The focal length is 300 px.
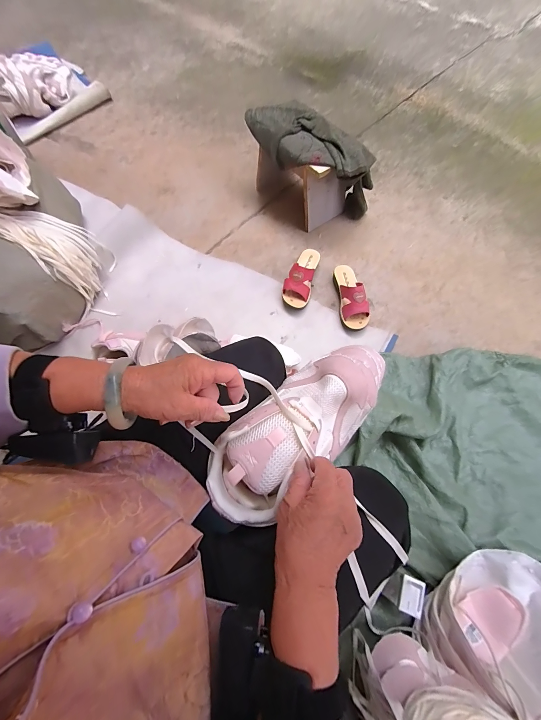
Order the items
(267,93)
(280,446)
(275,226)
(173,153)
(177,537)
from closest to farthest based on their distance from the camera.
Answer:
(177,537), (280,446), (275,226), (173,153), (267,93)

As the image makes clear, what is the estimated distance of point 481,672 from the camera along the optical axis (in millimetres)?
457

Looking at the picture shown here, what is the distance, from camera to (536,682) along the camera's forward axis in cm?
45.7

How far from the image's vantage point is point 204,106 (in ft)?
4.522

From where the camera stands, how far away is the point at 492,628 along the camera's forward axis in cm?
51.7

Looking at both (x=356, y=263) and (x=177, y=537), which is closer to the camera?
(x=177, y=537)

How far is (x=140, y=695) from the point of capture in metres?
0.179

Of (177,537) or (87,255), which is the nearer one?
(177,537)

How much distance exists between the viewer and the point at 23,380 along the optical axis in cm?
24.6

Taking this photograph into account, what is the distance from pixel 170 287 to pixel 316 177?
22.15 inches

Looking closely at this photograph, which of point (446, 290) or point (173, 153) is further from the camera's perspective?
point (173, 153)

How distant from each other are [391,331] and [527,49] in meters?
1.812

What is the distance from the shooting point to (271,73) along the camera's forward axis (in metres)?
1.434

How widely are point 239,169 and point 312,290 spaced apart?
64.8 centimetres

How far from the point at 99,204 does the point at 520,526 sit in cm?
157.8

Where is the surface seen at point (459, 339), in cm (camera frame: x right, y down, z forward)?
(55.1, -6.1, 86.1)

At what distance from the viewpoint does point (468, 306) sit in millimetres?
908

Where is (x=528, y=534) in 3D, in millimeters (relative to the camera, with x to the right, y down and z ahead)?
(578, 392, 660)

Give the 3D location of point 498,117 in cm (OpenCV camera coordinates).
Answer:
(98.7, -105.1, 127.9)

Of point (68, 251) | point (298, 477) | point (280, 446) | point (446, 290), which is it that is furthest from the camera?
point (446, 290)

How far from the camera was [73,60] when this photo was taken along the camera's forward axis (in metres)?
1.520

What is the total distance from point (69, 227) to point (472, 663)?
131.8cm

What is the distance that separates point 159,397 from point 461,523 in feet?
2.425
